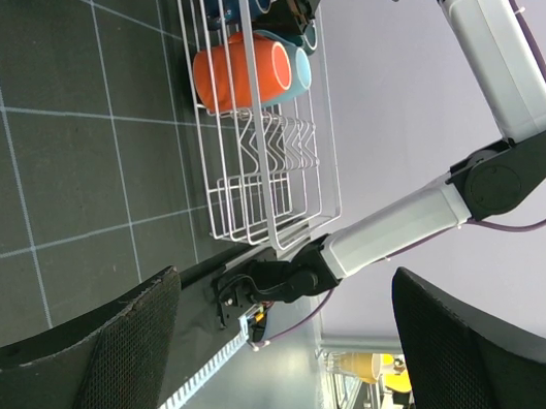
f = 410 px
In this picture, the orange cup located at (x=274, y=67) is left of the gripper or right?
left

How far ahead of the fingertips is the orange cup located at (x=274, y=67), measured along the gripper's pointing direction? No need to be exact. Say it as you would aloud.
fourteen inches

